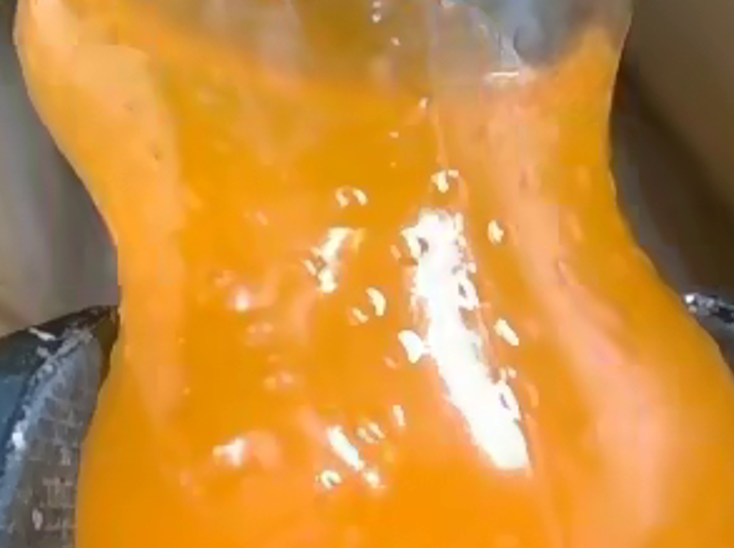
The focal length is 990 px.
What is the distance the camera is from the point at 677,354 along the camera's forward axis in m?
0.07

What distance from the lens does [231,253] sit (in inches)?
2.84

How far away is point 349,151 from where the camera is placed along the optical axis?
7.2cm

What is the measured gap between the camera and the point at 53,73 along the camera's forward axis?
3.10 inches

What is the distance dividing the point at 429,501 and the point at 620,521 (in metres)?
0.01

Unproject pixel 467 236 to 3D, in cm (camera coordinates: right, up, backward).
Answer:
(0.7, 0.3, -7.2)

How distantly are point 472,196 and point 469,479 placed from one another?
20mm

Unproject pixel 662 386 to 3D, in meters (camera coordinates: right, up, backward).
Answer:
(0.021, -0.008, -0.072)

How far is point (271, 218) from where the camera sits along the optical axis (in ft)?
0.24

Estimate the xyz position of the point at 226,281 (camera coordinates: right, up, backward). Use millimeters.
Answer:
(-10, 0, -72)

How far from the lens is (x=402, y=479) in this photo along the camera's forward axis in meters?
0.07

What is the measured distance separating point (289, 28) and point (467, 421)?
0.100 feet

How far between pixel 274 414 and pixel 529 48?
0.03m

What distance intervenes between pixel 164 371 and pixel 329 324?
1.3cm

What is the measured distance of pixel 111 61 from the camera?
0.07 meters

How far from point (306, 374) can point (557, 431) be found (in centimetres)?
1.7

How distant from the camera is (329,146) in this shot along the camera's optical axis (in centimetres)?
7.2

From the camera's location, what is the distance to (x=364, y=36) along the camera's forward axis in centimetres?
7.2
